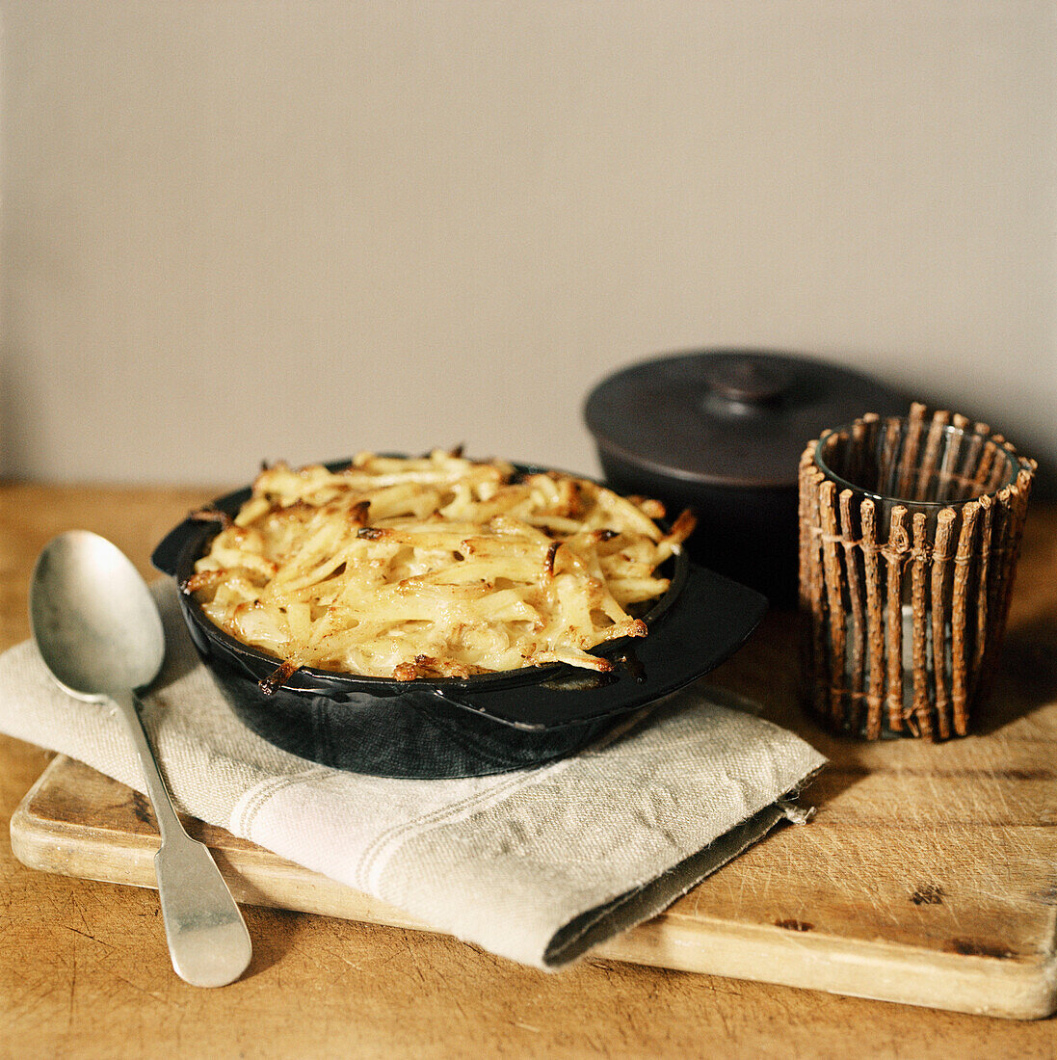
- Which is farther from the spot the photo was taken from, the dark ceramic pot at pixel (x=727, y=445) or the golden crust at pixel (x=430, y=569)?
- The dark ceramic pot
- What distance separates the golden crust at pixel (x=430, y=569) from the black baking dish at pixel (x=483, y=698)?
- 7.5 cm
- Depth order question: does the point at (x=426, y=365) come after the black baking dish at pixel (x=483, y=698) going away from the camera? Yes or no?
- Yes
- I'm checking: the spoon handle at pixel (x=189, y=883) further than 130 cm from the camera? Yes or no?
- No
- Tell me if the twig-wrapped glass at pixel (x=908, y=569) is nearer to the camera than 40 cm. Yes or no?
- No
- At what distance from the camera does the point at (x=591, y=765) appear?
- 64.8 cm
